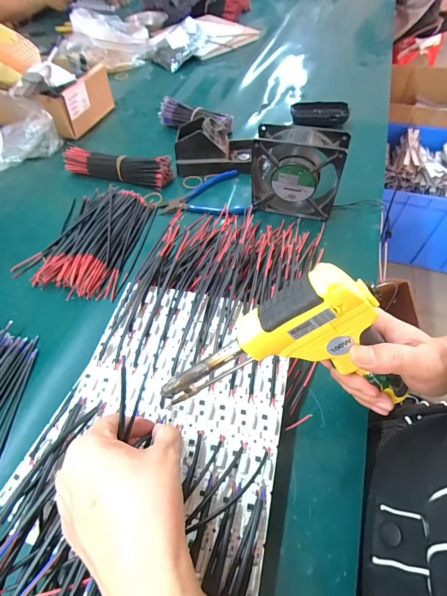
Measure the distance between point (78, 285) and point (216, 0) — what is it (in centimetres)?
117.4

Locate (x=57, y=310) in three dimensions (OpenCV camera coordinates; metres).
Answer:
(-0.220, 0.017, 0.412)

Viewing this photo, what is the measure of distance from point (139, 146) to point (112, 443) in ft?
2.007

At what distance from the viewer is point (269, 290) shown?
1.178 ft

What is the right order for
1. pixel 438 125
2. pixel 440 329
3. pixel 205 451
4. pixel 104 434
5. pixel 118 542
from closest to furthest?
pixel 118 542
pixel 104 434
pixel 205 451
pixel 440 329
pixel 438 125

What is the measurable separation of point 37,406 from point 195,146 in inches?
17.47

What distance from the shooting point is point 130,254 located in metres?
0.453

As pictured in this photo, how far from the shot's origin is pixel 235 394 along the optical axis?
292 millimetres

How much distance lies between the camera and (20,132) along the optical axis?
1.927 feet

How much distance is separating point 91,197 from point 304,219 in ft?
1.195

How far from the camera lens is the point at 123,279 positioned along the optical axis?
433 mm

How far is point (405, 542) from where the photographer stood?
0.730 ft

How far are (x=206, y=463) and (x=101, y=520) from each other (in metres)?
0.109

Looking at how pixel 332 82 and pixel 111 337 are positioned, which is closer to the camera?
pixel 111 337

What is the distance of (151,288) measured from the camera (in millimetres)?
362

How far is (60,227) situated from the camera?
507 millimetres

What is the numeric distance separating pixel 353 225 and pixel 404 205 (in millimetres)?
917

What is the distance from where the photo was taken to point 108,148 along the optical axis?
2.092 feet

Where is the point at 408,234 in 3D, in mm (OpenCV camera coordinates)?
(780, -268, 1307)

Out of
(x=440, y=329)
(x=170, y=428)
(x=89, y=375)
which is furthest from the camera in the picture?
(x=440, y=329)

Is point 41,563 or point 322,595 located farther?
point 322,595

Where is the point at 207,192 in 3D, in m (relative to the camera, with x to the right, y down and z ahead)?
(-0.027, -0.181, 0.530)

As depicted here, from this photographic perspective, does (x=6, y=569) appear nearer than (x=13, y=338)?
Yes
